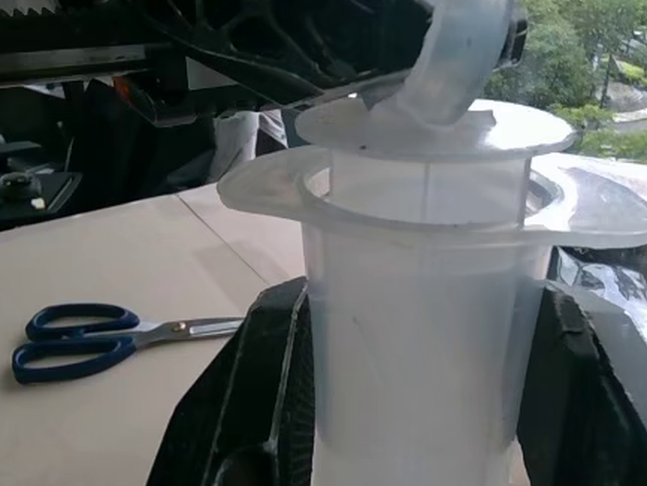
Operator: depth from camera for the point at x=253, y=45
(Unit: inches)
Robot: Roughly 3.7 inches from the viewpoint.
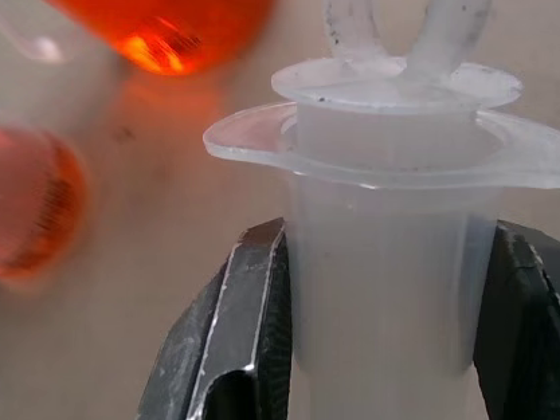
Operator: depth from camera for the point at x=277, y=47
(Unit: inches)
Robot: Roughly 7.3 inches from the viewpoint.
